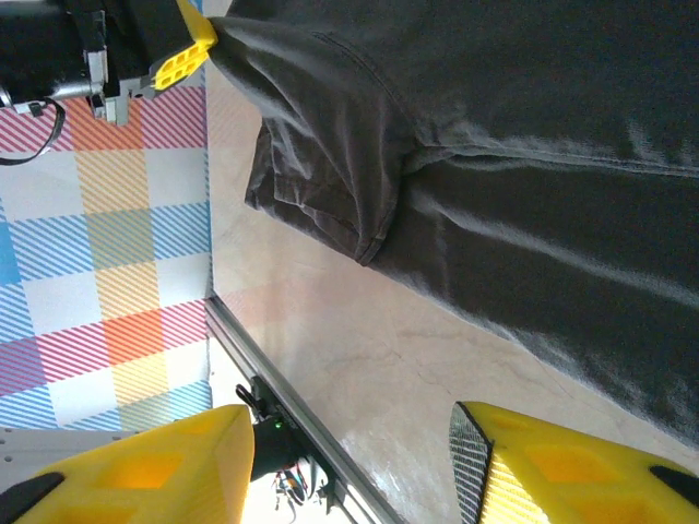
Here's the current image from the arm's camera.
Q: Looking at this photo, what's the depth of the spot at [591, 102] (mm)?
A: Estimated at 171 millimeters.
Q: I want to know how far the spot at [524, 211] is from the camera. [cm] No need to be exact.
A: Its depth is about 21 centimeters.
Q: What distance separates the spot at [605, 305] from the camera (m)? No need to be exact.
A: It's 0.19 meters away.
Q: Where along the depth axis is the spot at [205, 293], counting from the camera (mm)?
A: Around 752 millimeters.
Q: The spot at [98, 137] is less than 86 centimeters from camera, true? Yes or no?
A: yes
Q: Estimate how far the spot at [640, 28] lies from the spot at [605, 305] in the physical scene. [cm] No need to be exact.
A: Roughly 11 centimeters.
